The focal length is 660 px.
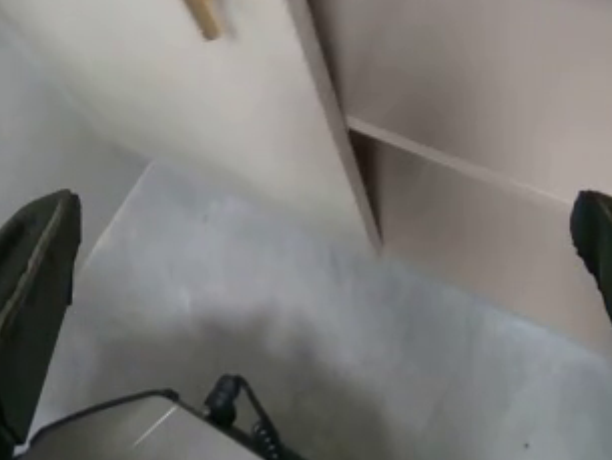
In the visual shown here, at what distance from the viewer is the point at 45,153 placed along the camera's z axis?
793 mm

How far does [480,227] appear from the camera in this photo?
744mm

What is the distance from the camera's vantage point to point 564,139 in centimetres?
48.7

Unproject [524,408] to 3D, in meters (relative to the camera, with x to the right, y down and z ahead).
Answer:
(0.260, 0.212, 0.788)

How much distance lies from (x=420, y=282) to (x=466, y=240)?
13.9 cm

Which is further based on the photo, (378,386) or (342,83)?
(378,386)

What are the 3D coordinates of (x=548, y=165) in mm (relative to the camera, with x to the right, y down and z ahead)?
(177, -47, 483)

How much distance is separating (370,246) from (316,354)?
17.8 centimetres

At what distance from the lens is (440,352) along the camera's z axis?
83.6 centimetres

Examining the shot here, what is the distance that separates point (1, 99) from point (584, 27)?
1.920 feet

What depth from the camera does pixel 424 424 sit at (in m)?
0.812

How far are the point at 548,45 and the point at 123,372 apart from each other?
71.8cm

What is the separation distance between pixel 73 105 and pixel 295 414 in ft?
1.590

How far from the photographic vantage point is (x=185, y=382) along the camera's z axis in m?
0.917

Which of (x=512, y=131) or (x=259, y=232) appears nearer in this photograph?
(x=512, y=131)

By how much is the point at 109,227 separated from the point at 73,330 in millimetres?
167

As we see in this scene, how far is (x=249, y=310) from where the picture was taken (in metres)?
0.925

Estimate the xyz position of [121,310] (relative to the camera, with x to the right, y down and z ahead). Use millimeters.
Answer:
(-277, 121, 978)

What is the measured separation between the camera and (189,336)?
0.937m

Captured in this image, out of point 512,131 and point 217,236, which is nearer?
point 512,131

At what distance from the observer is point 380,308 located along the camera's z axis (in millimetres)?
875
